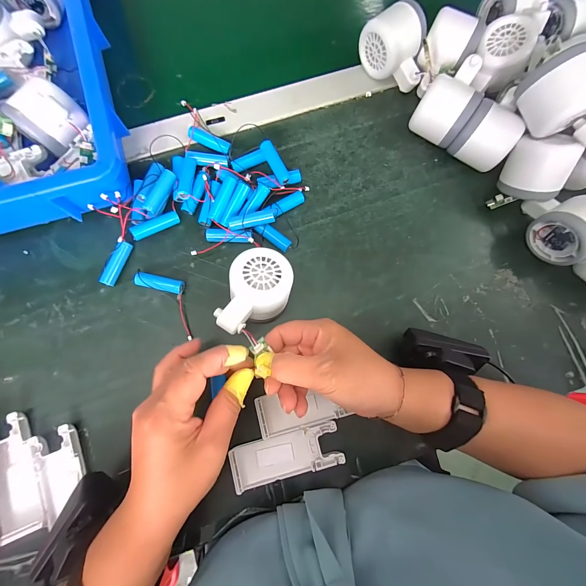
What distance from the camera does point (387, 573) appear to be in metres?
0.197

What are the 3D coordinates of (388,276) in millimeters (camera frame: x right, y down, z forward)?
(107, -18, 323)

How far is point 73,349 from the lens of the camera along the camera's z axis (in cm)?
29.7

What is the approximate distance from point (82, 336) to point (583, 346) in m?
0.533

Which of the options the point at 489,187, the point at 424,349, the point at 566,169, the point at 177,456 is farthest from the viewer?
the point at 489,187

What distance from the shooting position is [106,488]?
237 millimetres

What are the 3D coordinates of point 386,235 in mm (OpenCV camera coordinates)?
(109, -67, 333)

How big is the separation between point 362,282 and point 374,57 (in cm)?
26.8

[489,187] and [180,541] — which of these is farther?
[489,187]

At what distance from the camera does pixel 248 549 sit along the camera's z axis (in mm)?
227

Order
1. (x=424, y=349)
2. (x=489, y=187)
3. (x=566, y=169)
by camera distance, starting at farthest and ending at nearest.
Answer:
1. (x=489, y=187)
2. (x=566, y=169)
3. (x=424, y=349)

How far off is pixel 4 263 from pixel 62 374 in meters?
0.137

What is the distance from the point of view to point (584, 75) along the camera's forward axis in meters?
0.252

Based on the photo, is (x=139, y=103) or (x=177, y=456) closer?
(x=177, y=456)

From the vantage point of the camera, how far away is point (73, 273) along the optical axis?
1.030ft

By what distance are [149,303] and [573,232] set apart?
1.441 feet

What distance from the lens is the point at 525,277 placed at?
323mm

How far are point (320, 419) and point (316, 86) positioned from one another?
39.3 centimetres

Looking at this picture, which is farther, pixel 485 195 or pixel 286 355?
pixel 485 195

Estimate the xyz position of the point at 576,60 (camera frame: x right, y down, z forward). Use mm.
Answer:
(247, -202, 249)

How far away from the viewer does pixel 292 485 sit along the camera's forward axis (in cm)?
28.4

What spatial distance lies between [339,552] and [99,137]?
0.392 meters

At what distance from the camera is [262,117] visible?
0.353 metres
